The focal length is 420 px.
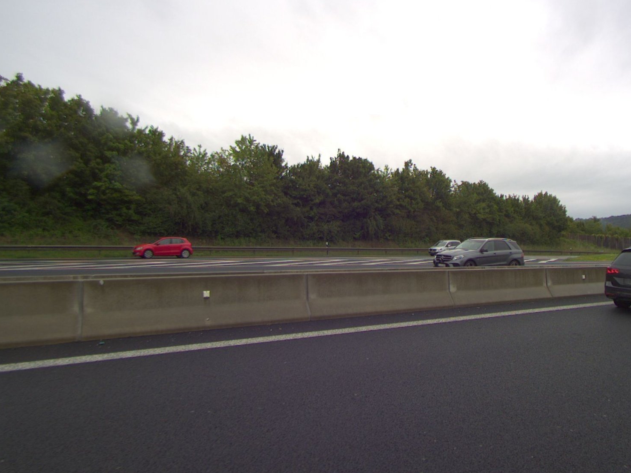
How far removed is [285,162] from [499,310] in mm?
41944

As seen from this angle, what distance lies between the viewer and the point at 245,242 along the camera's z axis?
135 feet

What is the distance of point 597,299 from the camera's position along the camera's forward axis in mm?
9263

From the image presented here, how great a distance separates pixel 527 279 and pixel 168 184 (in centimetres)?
3441

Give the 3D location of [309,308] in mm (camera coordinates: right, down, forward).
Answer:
(-91, 1249, 7645)

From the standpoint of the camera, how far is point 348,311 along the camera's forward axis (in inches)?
314

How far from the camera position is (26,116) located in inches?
1338

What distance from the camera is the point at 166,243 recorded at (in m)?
30.2

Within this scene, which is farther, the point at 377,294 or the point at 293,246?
the point at 293,246

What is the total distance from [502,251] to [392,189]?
3684 centimetres

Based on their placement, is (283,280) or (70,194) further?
(70,194)

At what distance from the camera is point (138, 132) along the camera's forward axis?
39.2 metres

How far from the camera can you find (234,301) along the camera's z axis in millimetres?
7074

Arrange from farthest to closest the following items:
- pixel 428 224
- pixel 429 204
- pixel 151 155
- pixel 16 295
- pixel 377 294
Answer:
pixel 429 204
pixel 428 224
pixel 151 155
pixel 377 294
pixel 16 295

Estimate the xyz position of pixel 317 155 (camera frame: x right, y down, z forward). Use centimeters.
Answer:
(32, -969, 5303)

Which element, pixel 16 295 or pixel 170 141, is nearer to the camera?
pixel 16 295

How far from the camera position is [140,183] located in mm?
39499

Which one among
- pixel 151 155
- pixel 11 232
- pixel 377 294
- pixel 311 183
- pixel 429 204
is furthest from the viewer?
pixel 429 204

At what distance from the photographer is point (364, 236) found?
51340 mm

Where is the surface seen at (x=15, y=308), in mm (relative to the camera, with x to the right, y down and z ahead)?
(-3941, 921, 5833)

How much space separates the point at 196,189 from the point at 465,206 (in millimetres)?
43104

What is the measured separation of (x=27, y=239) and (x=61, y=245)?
372 cm

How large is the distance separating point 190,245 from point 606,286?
2697cm
